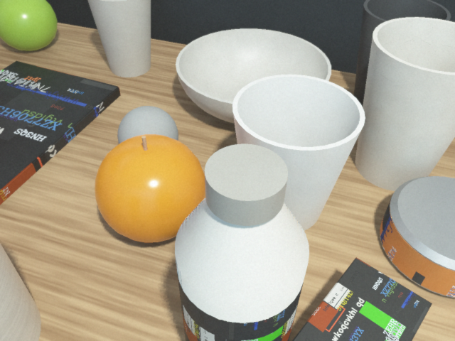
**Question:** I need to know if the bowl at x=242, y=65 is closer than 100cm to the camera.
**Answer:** yes

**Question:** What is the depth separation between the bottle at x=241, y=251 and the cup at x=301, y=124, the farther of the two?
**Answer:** Roughly 16cm.

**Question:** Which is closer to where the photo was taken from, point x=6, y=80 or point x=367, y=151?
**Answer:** Going with point x=367, y=151.

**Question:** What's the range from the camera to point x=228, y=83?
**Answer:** 45cm, roughly.

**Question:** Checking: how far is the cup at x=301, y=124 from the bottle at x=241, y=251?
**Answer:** Approximately 18cm.

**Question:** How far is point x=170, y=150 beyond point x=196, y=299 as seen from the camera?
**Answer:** That's about 10cm.

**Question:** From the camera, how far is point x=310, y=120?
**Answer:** Approximately 31cm.

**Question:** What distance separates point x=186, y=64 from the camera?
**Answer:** 42cm from the camera.

